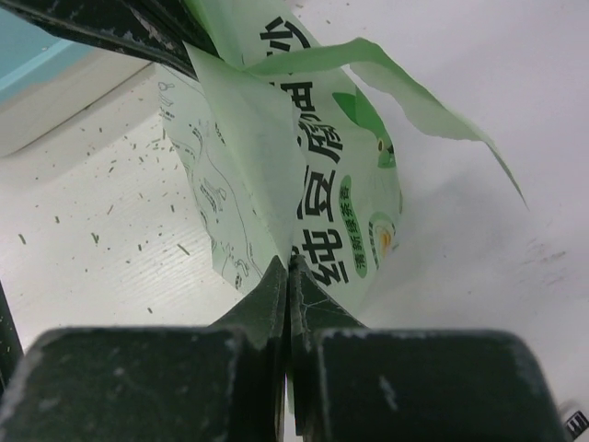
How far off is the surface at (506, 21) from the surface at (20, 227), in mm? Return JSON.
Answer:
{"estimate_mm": 545}
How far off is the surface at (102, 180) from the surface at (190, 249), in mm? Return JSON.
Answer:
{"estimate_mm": 128}
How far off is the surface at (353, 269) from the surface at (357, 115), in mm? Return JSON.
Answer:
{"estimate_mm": 87}
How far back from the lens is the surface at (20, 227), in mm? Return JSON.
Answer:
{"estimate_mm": 379}
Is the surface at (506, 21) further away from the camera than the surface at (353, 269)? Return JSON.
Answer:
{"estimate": true}
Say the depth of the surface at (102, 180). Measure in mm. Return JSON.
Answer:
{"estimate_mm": 378}
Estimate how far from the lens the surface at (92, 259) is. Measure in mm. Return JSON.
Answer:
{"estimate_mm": 359}
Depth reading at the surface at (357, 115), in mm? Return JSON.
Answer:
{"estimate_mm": 204}
